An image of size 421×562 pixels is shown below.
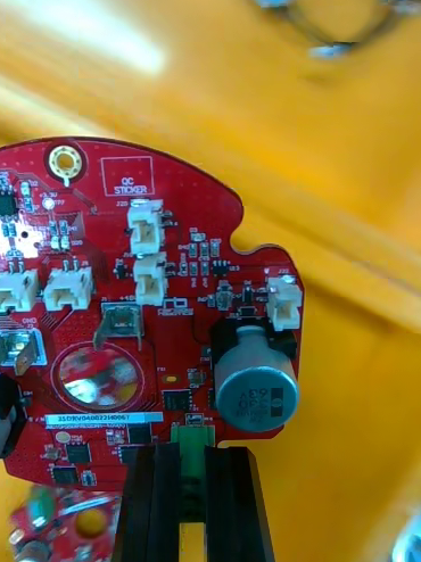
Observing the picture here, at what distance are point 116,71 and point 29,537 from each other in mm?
263

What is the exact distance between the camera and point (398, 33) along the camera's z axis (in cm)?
22.4

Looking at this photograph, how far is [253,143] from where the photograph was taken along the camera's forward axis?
0.753 feet

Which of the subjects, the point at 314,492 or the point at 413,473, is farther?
the point at 314,492

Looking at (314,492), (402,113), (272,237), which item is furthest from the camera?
(314,492)

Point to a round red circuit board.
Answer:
(105, 294)

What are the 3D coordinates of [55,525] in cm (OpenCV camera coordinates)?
(-9.0, 14.1, 26.4)

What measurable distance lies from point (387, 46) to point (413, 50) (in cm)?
1.5

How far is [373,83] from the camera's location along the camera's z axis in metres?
0.230

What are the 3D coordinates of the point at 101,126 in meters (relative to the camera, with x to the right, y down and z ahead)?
(-0.040, -0.056, 0.159)

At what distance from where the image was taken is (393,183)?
0.245 meters

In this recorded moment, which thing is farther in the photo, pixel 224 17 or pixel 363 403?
pixel 363 403

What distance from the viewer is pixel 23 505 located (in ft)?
0.868

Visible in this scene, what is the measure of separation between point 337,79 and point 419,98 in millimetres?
47

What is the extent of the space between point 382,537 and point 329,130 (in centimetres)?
20.2

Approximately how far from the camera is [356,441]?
0.818 feet

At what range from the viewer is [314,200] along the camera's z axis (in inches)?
6.95

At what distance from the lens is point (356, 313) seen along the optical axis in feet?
0.823
